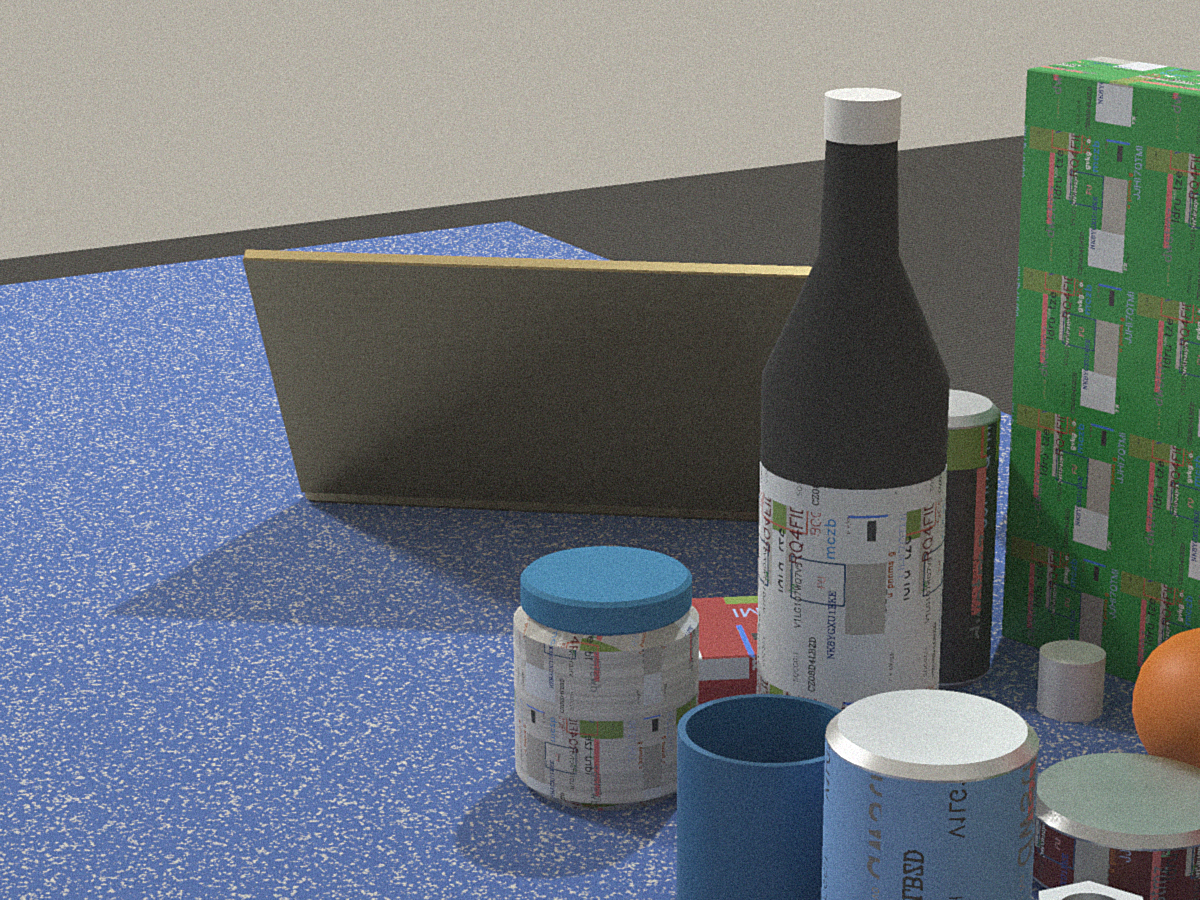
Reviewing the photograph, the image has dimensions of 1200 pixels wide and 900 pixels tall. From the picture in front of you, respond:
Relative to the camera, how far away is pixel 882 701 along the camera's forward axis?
0.941 m

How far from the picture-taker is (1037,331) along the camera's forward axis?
1245 millimetres

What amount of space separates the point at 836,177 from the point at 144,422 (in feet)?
2.412

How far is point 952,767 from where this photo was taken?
0.888 meters

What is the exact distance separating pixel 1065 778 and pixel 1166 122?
0.303 m

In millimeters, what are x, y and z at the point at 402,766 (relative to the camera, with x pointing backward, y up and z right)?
(-1156, -139, -87)

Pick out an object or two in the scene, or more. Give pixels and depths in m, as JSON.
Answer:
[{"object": "laptop", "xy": [522, 380], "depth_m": 1.406}, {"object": "jar", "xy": [603, 675], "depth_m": 1.087}]

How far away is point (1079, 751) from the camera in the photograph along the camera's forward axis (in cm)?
116.9

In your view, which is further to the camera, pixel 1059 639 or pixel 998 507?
pixel 998 507

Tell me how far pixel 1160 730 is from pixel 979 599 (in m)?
0.137

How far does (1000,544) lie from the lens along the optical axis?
1.432m

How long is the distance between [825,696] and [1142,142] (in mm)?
300

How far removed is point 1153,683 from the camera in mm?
1118

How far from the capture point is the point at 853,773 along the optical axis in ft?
2.956

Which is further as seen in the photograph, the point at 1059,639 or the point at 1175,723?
the point at 1059,639

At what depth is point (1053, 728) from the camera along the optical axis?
1.193m

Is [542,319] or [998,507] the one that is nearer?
[542,319]

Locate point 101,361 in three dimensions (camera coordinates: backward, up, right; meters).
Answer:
(-1.796, 0.060, -0.340)
